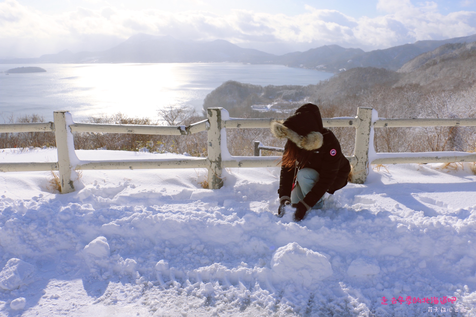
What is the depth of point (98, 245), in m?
2.543
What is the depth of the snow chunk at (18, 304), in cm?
207.0
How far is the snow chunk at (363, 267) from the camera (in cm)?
236.5
